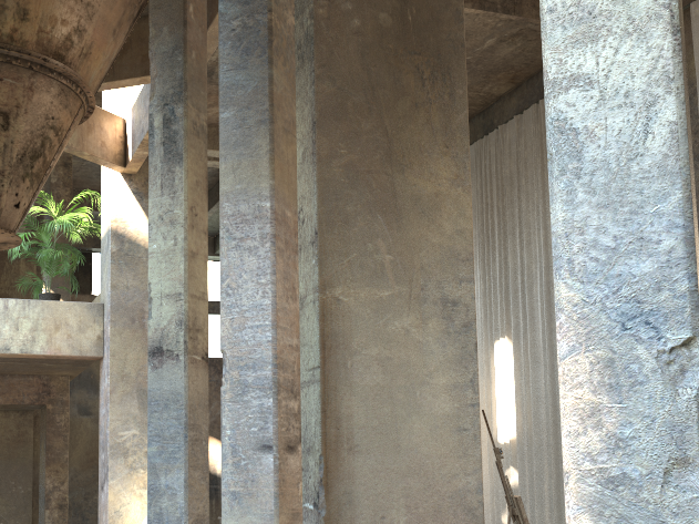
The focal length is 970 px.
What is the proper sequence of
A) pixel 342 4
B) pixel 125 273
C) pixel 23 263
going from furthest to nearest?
pixel 23 263 > pixel 125 273 > pixel 342 4

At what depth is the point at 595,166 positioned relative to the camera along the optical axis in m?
2.48

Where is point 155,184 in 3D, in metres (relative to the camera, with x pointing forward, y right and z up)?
(6.96, -1.39, 0.55)

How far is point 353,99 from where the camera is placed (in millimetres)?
6293

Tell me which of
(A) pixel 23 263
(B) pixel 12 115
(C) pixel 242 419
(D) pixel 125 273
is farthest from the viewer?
(A) pixel 23 263

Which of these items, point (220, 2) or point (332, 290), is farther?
point (332, 290)

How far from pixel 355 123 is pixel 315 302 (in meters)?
1.18

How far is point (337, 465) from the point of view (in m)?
5.71

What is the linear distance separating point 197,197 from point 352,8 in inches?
66.5

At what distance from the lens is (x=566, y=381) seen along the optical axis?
94.2 inches

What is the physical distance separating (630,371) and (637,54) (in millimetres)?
775

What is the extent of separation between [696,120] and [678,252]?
545 inches

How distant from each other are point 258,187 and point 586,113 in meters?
2.81

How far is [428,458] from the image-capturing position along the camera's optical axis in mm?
5958

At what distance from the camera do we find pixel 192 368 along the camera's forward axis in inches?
261

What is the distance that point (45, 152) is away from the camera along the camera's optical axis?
788 centimetres

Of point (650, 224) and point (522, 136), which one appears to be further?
point (522, 136)

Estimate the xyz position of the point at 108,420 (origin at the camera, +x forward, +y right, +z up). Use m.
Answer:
(11.91, -3.03, -1.98)

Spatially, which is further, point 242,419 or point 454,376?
point 454,376

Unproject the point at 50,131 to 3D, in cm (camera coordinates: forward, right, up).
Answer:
(784, -242, 105)

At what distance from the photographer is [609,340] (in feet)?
7.80

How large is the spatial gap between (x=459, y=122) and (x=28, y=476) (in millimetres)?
23400

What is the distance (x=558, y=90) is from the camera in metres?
2.55
